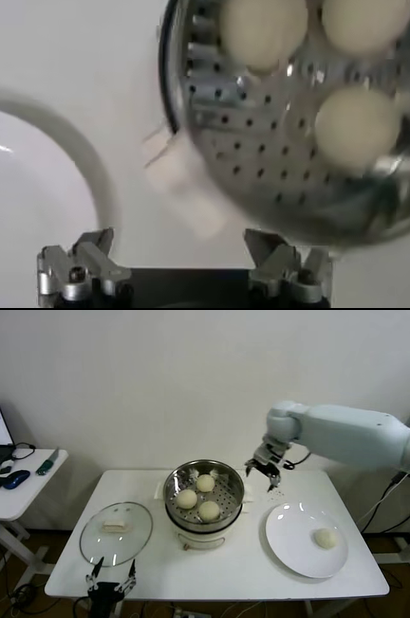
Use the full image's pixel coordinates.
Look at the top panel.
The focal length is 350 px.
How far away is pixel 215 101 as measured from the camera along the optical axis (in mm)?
327

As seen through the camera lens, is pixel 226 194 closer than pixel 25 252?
Yes

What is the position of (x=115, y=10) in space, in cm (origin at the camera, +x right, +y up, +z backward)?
(-11.1, 17.8, -42.5)

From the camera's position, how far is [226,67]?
0.324 metres

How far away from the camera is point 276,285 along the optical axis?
0.153m

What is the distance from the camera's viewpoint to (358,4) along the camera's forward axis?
0.313 m

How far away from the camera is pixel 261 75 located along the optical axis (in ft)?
1.099

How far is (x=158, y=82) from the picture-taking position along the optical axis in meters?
0.451

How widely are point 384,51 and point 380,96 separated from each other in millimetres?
61

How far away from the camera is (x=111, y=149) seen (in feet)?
1.459

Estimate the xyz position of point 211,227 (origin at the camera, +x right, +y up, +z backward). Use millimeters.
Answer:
(8, -102, -495)

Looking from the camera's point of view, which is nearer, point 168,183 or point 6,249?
point 168,183

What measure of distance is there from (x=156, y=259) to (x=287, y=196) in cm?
21.5

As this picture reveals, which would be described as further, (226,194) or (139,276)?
(226,194)

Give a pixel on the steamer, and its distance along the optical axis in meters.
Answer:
(265,137), 0.346 meters

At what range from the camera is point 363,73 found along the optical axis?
14.28 inches

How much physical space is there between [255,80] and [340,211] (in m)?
0.153

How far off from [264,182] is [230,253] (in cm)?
19.3
